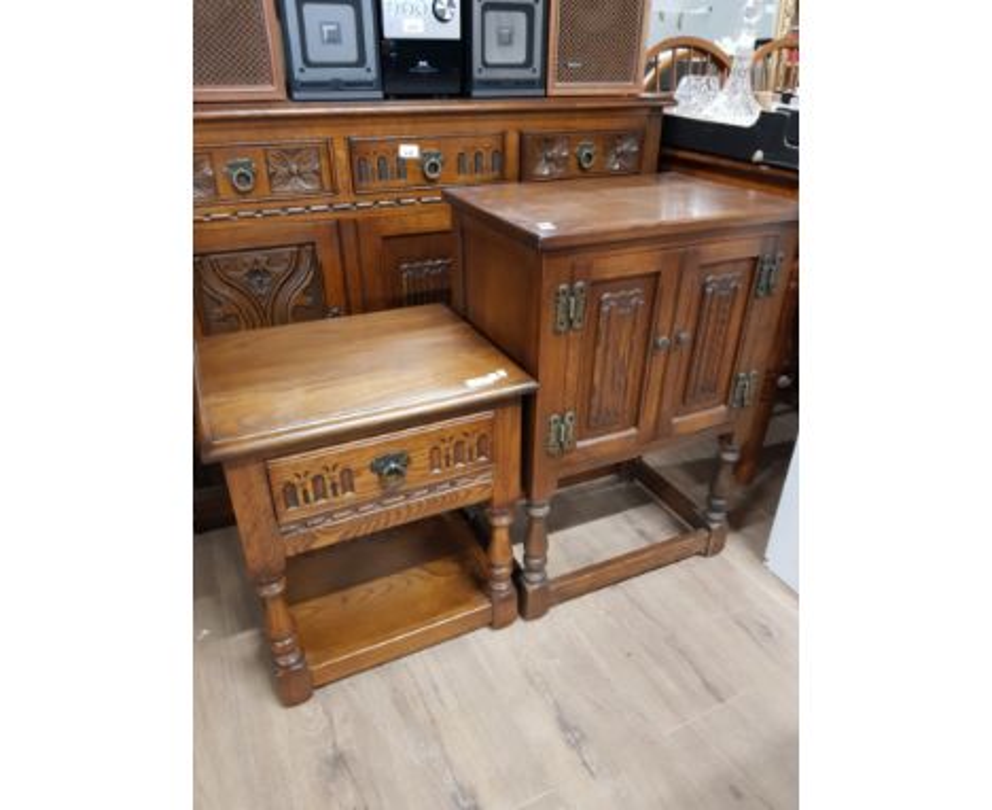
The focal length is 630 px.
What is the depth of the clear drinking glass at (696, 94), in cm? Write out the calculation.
Opposite edges: (674, 93), (720, 93)
Physical size ≈ 13.7 cm
Apparent size = 720 - 674 = 46 px
Distance = focal length * physical size / apparent size = 630 * 13.7 / 46 = 187.6 cm
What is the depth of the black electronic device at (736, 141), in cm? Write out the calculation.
Opposite edges: (661, 140), (798, 140)
Physical size ≈ 34.9 cm
Apparent size = 798 - 661 = 137 px
Distance = focal length * physical size / apparent size = 630 * 34.9 / 137 = 160.5 cm
